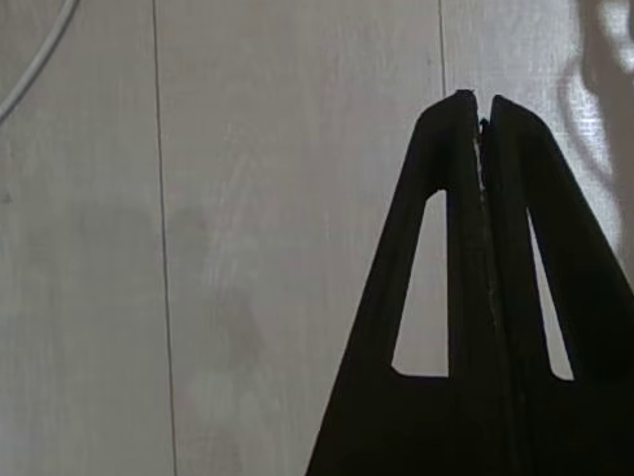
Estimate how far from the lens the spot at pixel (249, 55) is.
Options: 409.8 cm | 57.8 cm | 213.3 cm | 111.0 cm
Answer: 57.8 cm
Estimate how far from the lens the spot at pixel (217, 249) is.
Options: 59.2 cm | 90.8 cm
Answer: 59.2 cm
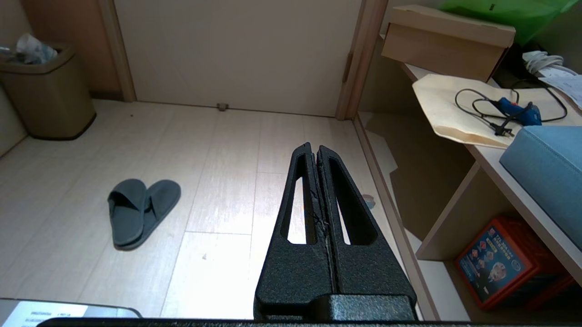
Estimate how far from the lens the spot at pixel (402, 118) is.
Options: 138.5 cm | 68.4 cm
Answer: 138.5 cm
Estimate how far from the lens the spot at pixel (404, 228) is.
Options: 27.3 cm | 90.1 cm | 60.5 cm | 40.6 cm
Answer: 90.1 cm
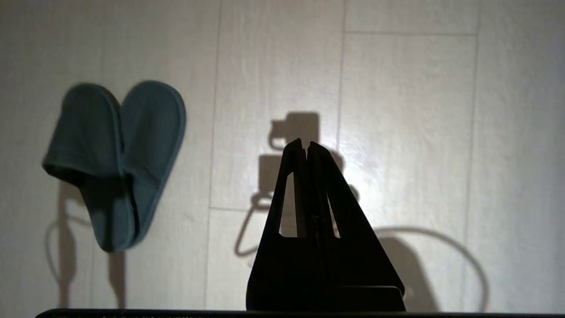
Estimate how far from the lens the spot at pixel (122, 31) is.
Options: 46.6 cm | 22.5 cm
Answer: 46.6 cm
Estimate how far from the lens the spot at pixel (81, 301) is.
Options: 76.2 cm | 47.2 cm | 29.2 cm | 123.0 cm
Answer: 47.2 cm
